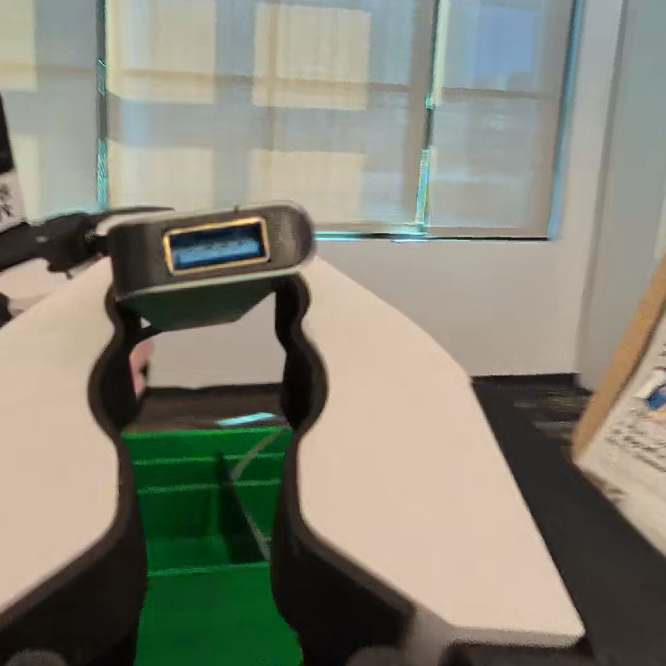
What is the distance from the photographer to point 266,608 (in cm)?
43.5

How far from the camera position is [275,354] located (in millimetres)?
3211

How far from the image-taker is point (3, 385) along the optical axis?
88mm

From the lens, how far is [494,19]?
3290 mm

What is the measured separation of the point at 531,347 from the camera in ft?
12.163

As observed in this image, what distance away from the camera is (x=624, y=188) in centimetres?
349.8

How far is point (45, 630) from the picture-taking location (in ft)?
0.211
